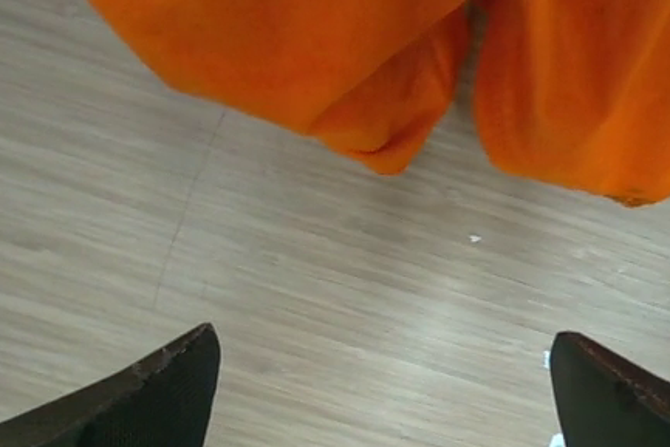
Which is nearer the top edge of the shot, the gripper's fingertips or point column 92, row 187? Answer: Point column 92, row 187.
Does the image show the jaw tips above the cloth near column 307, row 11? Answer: No.
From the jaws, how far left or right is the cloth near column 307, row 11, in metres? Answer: Left: 0.020 metres.
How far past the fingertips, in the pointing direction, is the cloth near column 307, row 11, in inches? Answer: 2.4 inches.
